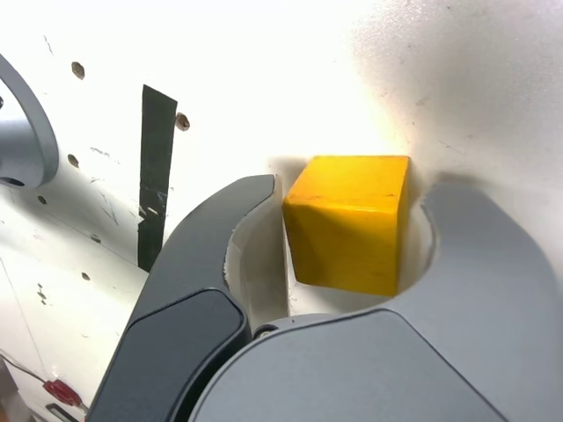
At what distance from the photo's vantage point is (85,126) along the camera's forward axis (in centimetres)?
20.0

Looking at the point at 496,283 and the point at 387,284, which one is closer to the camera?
the point at 496,283

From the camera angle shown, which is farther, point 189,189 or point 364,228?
point 189,189

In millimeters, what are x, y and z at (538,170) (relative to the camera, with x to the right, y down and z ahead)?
(93, -15, 122)

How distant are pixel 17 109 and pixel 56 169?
4.7cm

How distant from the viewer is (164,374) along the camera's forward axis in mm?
60

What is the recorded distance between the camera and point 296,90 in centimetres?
14.0

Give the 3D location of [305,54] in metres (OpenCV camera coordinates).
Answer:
(0.010, -0.060, 0.131)

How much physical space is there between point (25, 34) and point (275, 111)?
144 mm

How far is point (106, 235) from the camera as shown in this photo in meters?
0.258

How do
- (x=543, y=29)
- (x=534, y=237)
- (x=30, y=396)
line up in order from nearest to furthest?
(x=543, y=29)
(x=534, y=237)
(x=30, y=396)

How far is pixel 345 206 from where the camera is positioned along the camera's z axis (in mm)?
114

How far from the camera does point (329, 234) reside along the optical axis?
12.0 cm

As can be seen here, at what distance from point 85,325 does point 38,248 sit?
0.112 metres

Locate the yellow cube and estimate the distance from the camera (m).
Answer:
(351, 222), 0.115 m

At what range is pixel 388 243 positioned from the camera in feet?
0.372

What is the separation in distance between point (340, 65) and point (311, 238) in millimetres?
66

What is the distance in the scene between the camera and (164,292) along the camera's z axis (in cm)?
7.6
